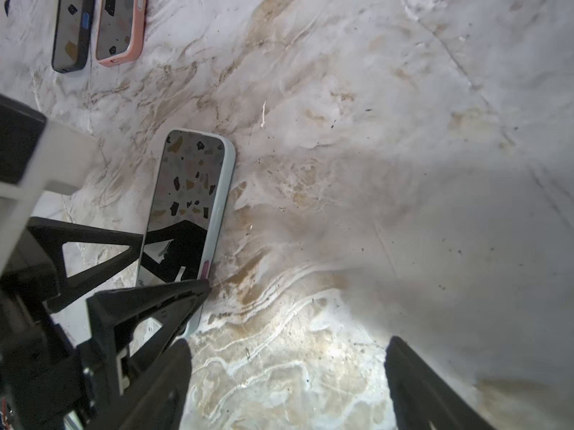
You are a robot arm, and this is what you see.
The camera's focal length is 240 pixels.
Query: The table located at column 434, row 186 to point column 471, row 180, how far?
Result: 16 mm
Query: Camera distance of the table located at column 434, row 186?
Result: 123 mm
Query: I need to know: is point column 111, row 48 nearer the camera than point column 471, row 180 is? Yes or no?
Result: no
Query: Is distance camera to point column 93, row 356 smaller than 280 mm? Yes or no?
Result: yes
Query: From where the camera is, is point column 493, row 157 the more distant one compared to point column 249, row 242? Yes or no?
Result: no
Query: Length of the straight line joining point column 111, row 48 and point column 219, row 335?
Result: 295 mm
